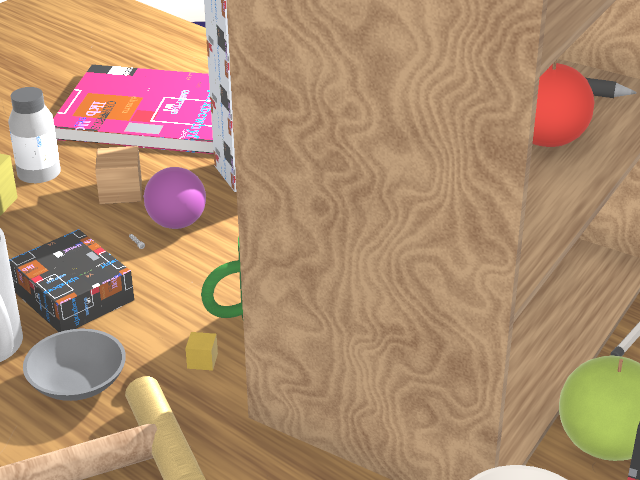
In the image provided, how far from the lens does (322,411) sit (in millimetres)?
898

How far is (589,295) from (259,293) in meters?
0.33

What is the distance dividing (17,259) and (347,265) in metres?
0.37

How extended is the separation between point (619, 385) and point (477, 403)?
0.407 ft

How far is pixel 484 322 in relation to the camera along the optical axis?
77.2cm

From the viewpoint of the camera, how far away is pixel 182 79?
1.36m

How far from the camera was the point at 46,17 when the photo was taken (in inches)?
60.17

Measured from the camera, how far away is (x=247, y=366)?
91.8cm

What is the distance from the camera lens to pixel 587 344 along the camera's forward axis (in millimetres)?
1006

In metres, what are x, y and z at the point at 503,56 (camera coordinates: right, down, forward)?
(0.098, -0.098, 0.669)

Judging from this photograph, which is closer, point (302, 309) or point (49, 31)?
point (302, 309)

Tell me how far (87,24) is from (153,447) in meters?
0.76

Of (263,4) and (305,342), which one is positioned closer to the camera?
(263,4)

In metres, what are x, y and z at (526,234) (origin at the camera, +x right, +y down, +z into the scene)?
(0.138, -0.004, 0.837)

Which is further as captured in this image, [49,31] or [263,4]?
[49,31]

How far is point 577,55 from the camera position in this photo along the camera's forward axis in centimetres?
103.5

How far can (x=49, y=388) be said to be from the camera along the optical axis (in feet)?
3.18

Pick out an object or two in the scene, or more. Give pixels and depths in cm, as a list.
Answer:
- block [118, 175]: 117.2 cm
